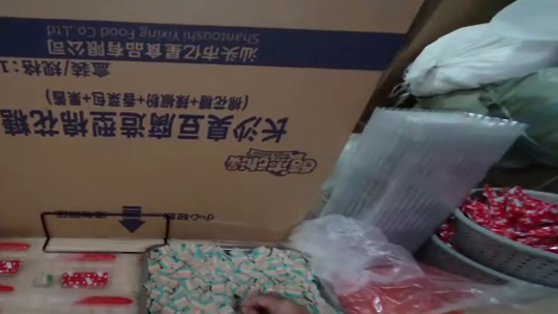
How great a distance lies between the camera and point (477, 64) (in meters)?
1.31

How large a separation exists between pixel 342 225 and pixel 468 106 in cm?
96.7

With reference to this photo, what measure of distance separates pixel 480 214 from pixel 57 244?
75.4 centimetres

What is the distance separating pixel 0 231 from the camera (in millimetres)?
485

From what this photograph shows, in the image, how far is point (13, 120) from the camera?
367 millimetres

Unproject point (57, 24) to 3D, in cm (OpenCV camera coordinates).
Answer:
(-24.1, -20.2, 32.8)

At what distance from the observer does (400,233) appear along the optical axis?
648mm

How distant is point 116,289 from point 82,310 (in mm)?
71

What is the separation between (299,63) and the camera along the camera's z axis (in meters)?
0.47

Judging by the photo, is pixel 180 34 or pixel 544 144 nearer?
pixel 180 34

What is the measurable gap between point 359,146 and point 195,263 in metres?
0.37

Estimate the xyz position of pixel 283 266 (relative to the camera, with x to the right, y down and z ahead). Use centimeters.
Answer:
(0.7, 25.2, 59.2)

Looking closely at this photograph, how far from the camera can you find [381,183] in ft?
1.95

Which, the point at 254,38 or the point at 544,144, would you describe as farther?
the point at 544,144

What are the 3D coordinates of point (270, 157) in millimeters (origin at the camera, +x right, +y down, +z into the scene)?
(-17, 2, 549)

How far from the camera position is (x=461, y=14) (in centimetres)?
141.7

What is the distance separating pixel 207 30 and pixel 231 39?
3.2 cm

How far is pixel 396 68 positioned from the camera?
1.49 metres

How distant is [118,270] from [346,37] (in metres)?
0.56

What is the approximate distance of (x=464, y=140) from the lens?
572mm
